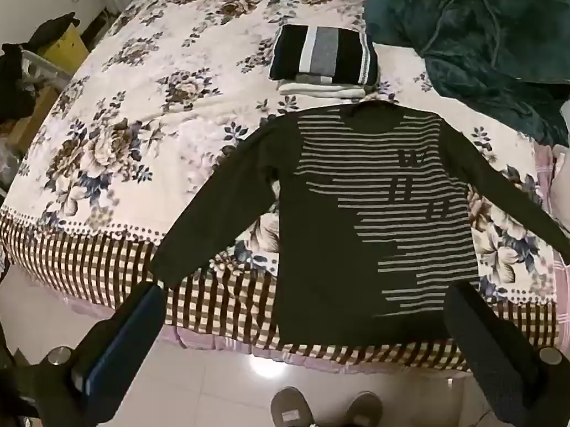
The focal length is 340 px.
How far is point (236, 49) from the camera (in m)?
1.038
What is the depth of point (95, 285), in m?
0.690
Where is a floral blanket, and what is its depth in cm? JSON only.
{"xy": [176, 87], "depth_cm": 96.6}
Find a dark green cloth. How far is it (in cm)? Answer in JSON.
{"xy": [489, 6], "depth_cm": 85.2}
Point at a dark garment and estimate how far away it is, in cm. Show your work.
Position in the image: (320, 54)
Opposite edges: (273, 51), (377, 60)
Apparent size = sqrt((377 - 273)**2 + (60 - 51)**2) = 104 px
Real size ~ 29.4 cm
Distance from the camera = focal length * real size / apparent size = 340 * 29.4 / 104 = 96.1 cm
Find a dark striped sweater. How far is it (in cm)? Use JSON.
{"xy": [375, 179], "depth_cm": 80.7}
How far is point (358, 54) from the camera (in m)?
0.898
